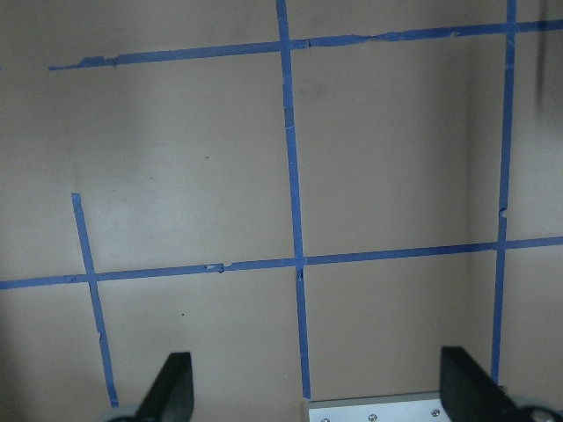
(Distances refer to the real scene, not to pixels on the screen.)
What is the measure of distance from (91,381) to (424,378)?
0.421 meters

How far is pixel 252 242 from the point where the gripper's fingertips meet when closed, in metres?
0.318

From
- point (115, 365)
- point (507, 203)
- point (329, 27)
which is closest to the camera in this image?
point (329, 27)

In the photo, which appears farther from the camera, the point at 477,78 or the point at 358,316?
the point at 358,316

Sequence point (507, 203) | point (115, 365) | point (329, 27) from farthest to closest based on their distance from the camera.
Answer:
point (115, 365), point (507, 203), point (329, 27)

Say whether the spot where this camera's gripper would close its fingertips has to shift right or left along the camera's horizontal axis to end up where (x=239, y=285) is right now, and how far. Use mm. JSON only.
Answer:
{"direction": "left", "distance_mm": 66}

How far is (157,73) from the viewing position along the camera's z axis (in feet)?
1.414

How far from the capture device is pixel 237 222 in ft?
1.534

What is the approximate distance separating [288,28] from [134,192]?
246 millimetres

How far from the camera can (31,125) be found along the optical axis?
44.1cm

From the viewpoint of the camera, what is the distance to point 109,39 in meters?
0.423

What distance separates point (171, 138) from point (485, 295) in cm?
41.1

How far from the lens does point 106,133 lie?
0.444 m

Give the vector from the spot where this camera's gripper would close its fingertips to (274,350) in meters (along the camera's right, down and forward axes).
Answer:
(-0.025, 0.116, 0.344)

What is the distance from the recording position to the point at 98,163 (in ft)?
1.479

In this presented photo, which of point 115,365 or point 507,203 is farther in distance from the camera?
point 115,365

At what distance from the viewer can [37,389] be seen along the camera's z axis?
0.512 m

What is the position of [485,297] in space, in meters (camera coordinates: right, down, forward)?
(0.241, 0.108, 0.491)

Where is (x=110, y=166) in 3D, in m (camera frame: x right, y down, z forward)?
(-0.196, -0.047, 0.452)

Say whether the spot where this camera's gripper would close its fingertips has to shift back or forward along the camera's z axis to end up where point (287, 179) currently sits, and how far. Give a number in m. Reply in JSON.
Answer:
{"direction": "forward", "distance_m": 0.298}

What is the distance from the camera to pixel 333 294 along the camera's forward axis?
0.488 meters

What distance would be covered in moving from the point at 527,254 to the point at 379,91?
10.30 inches

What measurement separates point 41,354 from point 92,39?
0.381 metres

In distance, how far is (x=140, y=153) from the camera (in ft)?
1.473

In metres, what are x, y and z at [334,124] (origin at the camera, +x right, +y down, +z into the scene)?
(0.053, -0.092, 0.445)

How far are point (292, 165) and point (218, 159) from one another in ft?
0.270
